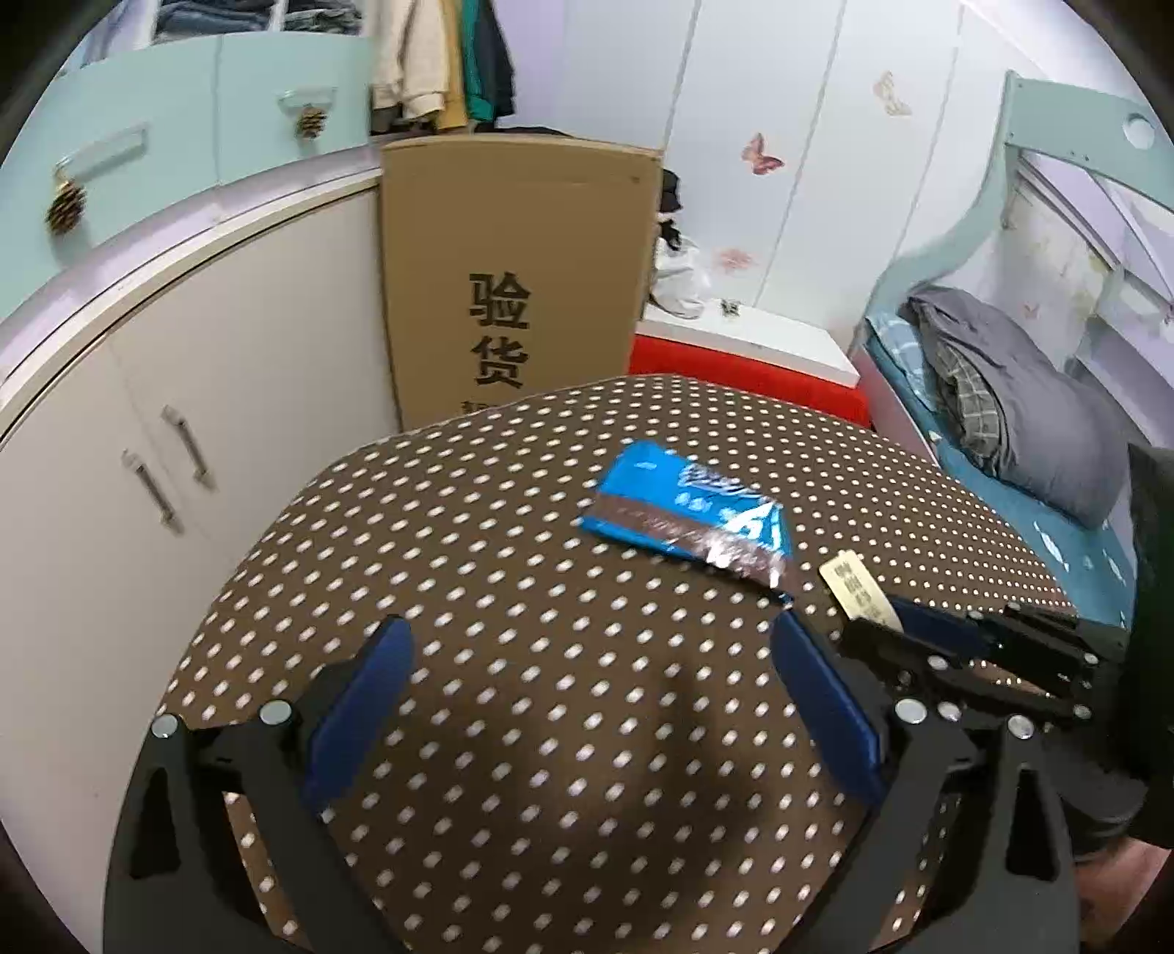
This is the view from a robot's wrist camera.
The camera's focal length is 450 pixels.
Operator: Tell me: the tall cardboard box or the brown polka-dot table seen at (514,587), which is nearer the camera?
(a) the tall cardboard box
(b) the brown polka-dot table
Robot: b
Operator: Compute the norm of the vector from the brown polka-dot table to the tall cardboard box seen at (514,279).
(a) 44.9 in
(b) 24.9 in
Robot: b
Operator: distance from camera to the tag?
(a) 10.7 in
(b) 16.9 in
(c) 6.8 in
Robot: c
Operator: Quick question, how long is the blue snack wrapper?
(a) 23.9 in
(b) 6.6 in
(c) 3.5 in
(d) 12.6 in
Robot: c
